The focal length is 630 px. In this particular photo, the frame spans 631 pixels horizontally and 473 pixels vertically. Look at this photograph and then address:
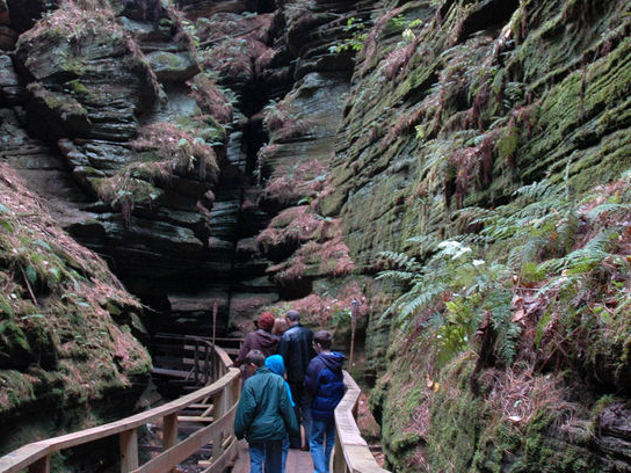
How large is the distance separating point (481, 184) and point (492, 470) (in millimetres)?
4178

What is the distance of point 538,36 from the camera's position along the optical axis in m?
6.97

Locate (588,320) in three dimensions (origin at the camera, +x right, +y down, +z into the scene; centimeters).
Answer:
(152, 46, 355)

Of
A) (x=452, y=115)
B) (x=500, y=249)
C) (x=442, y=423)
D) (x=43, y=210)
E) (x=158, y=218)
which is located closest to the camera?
(x=442, y=423)

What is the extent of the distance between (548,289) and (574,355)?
0.67 metres

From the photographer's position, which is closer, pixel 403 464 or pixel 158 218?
pixel 403 464

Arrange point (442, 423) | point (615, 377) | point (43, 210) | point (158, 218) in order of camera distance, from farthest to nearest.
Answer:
1. point (158, 218)
2. point (43, 210)
3. point (442, 423)
4. point (615, 377)

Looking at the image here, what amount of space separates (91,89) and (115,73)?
0.87m

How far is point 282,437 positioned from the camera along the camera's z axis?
286 inches

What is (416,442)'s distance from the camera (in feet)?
18.2

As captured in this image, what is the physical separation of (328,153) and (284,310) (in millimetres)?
5658

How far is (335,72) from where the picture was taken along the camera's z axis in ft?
60.9

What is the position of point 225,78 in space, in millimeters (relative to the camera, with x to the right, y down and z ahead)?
(-3230, -5690, 22146)

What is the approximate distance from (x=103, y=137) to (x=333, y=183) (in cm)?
596

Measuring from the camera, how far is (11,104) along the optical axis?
15.4 m

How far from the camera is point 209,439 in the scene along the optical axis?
24.9ft

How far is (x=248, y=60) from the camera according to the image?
22.4 m

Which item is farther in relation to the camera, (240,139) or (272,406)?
(240,139)

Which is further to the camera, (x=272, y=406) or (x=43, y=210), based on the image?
(x=43, y=210)

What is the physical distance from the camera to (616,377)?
319 cm

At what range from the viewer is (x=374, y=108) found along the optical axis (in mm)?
13584

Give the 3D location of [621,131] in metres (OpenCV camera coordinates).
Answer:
(2.52, -0.87, 5.19)

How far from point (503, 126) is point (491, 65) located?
1.33 meters
